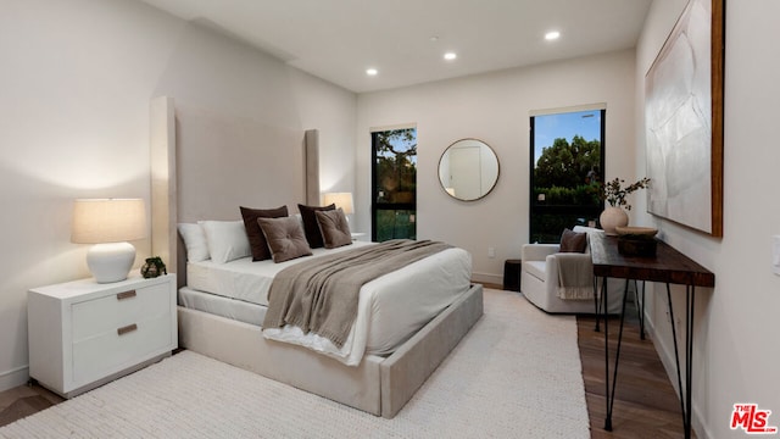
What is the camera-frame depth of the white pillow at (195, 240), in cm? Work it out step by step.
Edges: (189, 222), (198, 261)
Actual size parallel to the image plane ~ 34.2 cm
Size in the image = sqrt((198 - 189)**2 + (261 - 222)**2) = 40 px
Focal length ~ 380 px
Depth = focal length * actual size / size in the image = 380 * 34.2 / 40 = 324.9 cm
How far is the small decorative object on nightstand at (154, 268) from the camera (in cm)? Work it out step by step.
Edges: (140, 271), (167, 271)
Actual size parallel to the image plane ~ 20.0 cm
Size in the image = 167 - 140 = 27 px
Depth = focal length * actual size / size in the image = 380 * 20.0 / 27 = 281.5 cm
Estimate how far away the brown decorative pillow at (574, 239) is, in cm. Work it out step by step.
Edges: (559, 241), (587, 241)
Actual size parallel to the image plane ~ 28.8 cm
Size in the image = 587 - 559 = 28 px
Depth = focal length * actual size / size in the image = 380 * 28.8 / 28 = 390.9 cm
